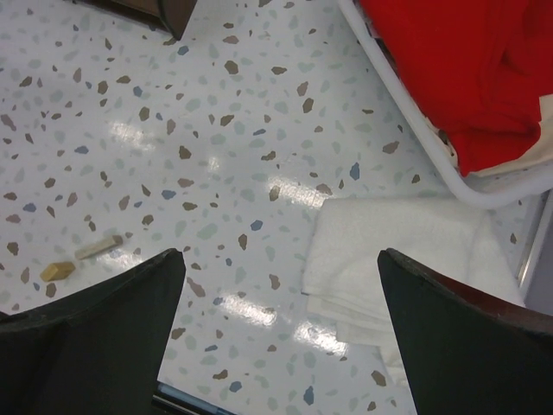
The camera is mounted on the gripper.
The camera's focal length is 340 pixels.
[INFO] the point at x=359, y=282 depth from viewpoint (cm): 38
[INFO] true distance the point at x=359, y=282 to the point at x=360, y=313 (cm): 4
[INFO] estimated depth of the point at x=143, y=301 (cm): 11
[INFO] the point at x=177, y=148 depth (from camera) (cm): 44
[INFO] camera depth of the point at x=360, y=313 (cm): 39
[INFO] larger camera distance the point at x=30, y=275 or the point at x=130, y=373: point at x=30, y=275
